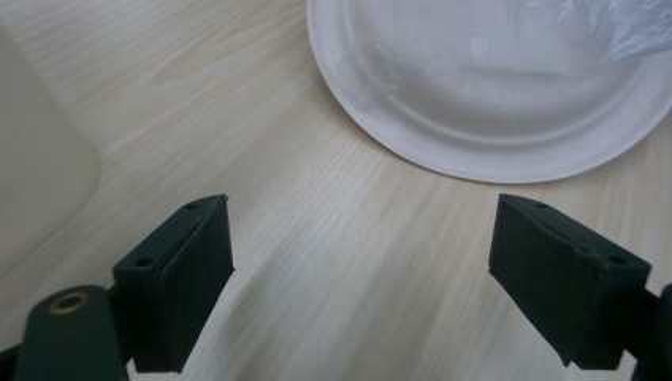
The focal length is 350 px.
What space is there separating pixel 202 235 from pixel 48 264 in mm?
85

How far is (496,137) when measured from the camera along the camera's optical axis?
15.5 cm

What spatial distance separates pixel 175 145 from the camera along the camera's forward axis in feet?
0.494

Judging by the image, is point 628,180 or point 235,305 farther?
point 628,180

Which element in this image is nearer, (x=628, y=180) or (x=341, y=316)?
(x=341, y=316)

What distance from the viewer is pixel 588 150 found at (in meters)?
0.151

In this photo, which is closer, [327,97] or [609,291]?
[609,291]

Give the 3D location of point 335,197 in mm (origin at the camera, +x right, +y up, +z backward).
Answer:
(0, -3, -141)

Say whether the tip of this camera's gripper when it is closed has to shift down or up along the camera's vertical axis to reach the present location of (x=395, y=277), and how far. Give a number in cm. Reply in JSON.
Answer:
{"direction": "down", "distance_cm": 2.4}

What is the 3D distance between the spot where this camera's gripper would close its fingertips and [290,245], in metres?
0.033

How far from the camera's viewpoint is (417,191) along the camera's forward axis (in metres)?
0.146

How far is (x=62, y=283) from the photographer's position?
11.6 centimetres

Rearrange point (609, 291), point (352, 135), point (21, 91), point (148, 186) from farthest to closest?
point (352, 135) > point (148, 186) > point (21, 91) > point (609, 291)

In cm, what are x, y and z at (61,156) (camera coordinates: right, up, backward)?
(-9.1, 1.1, -11.3)

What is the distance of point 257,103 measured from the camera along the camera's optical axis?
6.59 inches

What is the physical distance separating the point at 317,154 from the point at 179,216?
81 mm

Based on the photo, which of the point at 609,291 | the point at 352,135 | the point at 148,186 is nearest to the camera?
the point at 609,291

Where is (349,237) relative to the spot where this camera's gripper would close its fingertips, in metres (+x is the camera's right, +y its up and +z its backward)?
(-0.004, -0.010, -0.019)

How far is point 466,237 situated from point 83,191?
5.78 inches

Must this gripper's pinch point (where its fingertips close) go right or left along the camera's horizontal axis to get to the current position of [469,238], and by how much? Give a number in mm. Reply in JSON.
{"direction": "right", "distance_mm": 43}

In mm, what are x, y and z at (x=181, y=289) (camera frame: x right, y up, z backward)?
(-30, -19, -67)

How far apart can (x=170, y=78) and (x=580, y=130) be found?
197 millimetres

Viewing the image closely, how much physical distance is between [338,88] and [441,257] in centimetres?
9.1

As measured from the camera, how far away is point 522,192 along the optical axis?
150 mm

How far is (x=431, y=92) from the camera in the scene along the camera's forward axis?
15.8 centimetres

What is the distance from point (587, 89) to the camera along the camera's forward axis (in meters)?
0.152

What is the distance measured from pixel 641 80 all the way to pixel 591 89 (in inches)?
1.01
